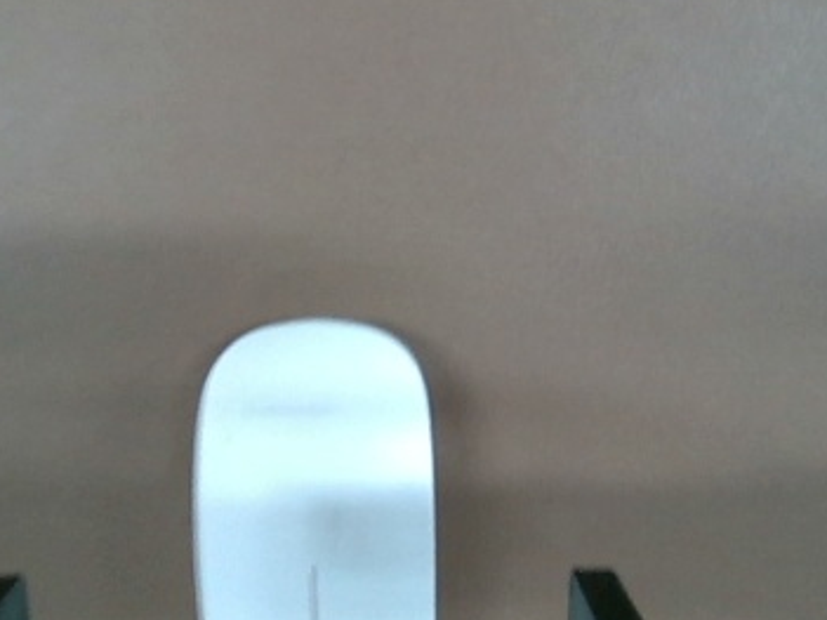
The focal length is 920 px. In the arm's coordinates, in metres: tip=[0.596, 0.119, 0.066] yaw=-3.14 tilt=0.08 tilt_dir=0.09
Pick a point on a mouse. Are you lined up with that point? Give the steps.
Mouse: pixel (314, 491)
Where the gripper would land: (341, 467)
Offset right in the image ≈ -0.007 m
Offset up in the image ≈ -0.006 m
Image right, in the arm's axes = (cos(yaw), sin(yaw)) = (cos(-3.14), sin(-3.14)) = (-1.000, -0.002)
Image up, in the arm's axes = (-sin(yaw), cos(yaw)) = (0.002, -1.000)
Move = offset right × image right + offset up × image up = -0.007 × (-1.000, -0.002) + (-0.006) × (0.002, -1.000) = (0.007, 0.006) m
Goal = tip + move = (0.596, 0.119) + (0.007, 0.006) = (0.603, 0.125) m
Length of the move = √(0.007² + 0.006²) = 0.009 m
Lined up (within 0.02 m)? 0.009 < 0.02, so yes
